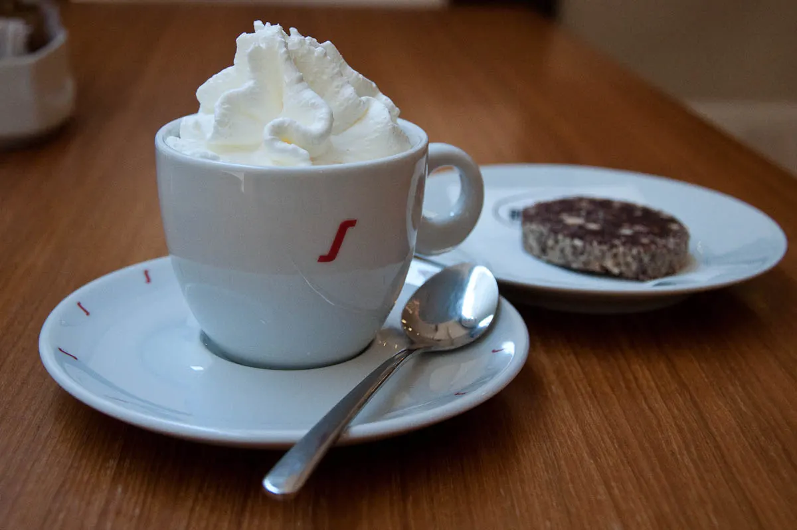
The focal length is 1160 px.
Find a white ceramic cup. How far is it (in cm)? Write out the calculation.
Position in the image: (303, 247)
Edges: (175, 270), (481, 211)
Apparent size = sqrt((481 - 175)^2 + (270 - 211)^2) = 312 px
Actual size ≈ 10.1 cm
Distance from the camera = focal length * actual size / apparent size = 1160 * 10.1 / 312 = 37.6 cm
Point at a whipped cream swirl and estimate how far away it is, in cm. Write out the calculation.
Position in the image: (290, 107)
Edges: (184, 116), (398, 112)
Apparent size = sqrt((398 - 184)^2 + (116 - 112)^2) = 214 px
Actual size ≈ 7.1 cm
Distance from the camera = focal length * actual size / apparent size = 1160 * 7.1 / 214 = 38.5 cm
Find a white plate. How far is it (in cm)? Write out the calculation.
Position in the image: (238, 401)
Edges: (39, 350), (505, 386)
Apparent size = sqrt((505 - 39)^2 + (386 - 350)^2) = 467 px
Actual size ≈ 15.3 cm
Distance from the camera = focal length * actual size / apparent size = 1160 * 15.3 / 467 = 38.0 cm
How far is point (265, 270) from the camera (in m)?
0.370
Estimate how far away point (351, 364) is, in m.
0.398
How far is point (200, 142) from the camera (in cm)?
38.3
